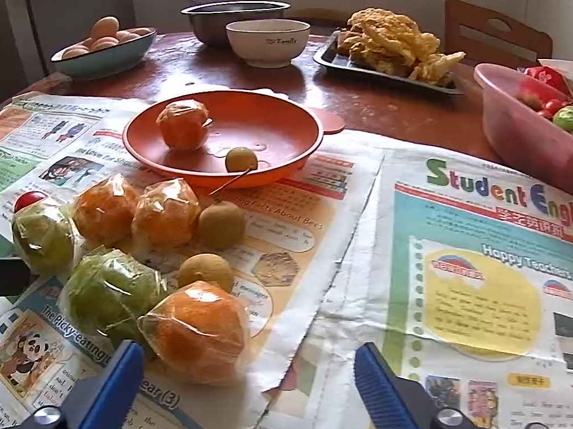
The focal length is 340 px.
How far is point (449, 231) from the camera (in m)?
0.197
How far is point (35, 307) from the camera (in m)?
0.170
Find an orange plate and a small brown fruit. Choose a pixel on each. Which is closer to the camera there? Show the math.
Orange plate: pixel (275, 128), depth ≈ 26.8 cm
Small brown fruit: pixel (210, 268), depth ≈ 15.4 cm
Depths: 15.4 < 26.8
Closer: small brown fruit
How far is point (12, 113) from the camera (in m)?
0.385
